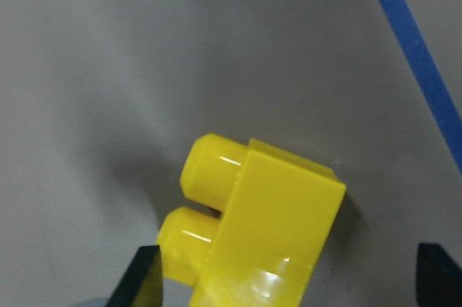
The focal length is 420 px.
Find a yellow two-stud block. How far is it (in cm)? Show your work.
Position in the image: (247, 260)
Edge pixels: (181, 208), (316, 260)
Apparent span = √((316 − 181)² + (260 − 208)²) = 145 px
Physical span ≈ 5.2 cm
Depth = focal length × physical span / apparent span = 420 × 5.2 / 145 = 15.1 cm
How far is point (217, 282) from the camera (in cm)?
14.1
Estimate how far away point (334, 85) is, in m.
0.167
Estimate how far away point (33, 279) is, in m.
0.170
